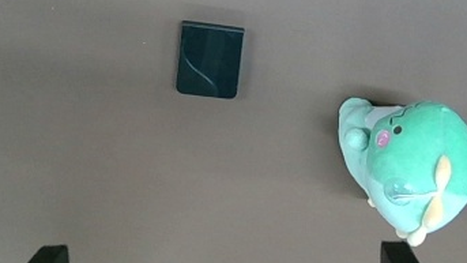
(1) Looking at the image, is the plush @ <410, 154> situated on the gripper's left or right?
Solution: Right.
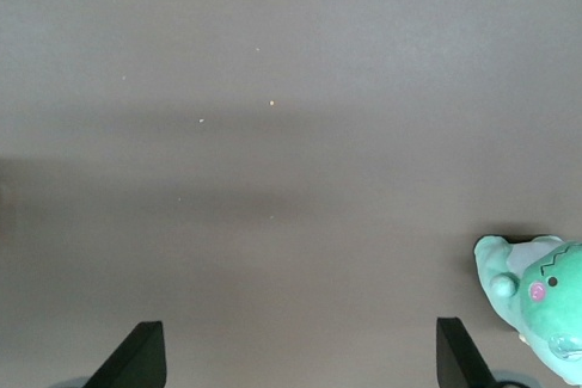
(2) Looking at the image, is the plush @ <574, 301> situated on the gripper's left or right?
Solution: Right.
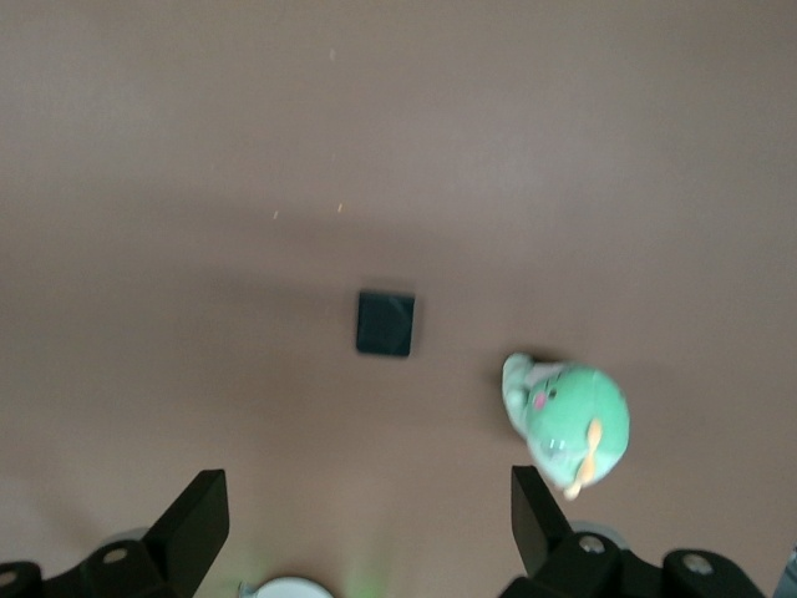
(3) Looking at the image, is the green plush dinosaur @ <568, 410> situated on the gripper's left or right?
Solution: Right.
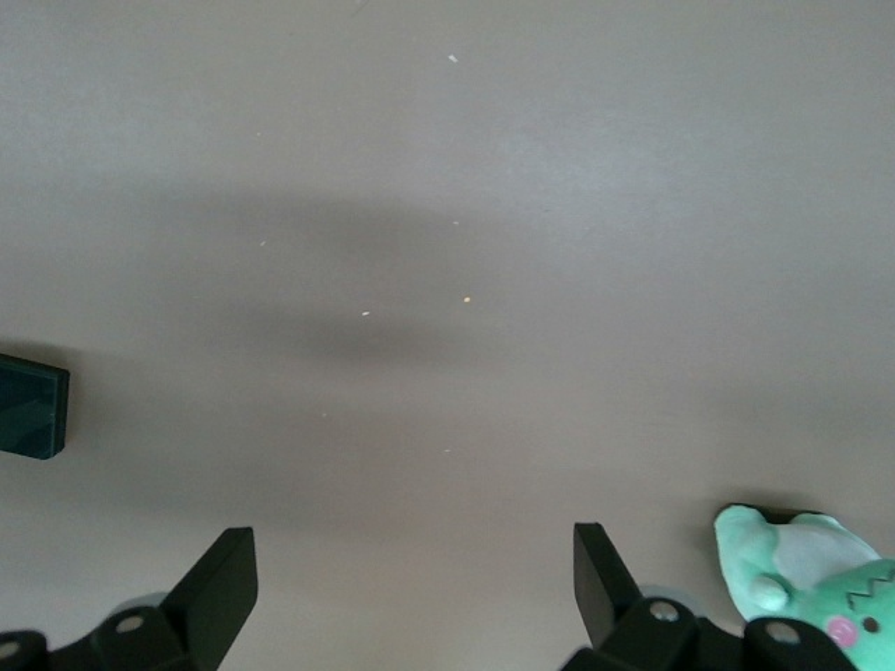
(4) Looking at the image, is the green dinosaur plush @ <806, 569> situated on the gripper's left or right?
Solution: Right.
